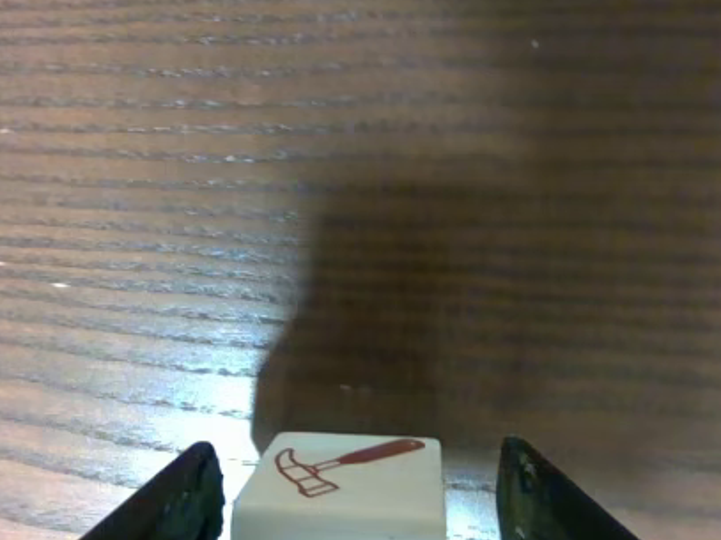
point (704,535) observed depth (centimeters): 10.3
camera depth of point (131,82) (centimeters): 10.7
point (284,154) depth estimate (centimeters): 10.5
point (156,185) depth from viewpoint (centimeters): 10.9
